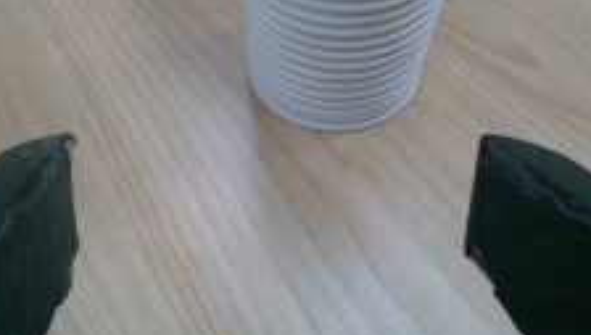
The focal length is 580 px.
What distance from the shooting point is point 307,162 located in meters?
0.23

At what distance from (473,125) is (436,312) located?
0.08 m

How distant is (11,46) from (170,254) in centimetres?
13.5

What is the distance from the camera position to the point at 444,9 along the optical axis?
268mm

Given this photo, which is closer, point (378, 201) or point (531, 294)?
point (531, 294)

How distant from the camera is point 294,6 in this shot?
180 millimetres

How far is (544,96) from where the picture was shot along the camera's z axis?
0.24 m

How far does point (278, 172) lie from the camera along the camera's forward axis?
22.3 centimetres

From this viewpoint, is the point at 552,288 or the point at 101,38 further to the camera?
the point at 101,38

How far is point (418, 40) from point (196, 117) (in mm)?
92

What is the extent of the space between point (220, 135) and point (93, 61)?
73 mm

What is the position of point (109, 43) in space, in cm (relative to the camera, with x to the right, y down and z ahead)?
(-8.7, -5.8, 25.6)

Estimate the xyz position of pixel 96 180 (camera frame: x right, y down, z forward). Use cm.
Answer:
(-7.9, 0.5, 21.9)

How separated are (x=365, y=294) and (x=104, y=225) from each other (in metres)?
0.10

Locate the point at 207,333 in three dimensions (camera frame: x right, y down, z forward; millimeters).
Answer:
(-30, 55, 190)

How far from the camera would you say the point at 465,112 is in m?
0.24

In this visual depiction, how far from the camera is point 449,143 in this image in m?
0.23

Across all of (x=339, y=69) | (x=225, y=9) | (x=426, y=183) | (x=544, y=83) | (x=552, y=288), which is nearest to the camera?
(x=552, y=288)

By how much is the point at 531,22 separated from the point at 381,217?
4.78 inches

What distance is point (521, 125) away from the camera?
236mm

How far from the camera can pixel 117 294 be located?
0.644 feet

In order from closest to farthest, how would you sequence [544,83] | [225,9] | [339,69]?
[339,69], [544,83], [225,9]

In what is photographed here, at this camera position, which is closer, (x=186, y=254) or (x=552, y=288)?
(x=552, y=288)
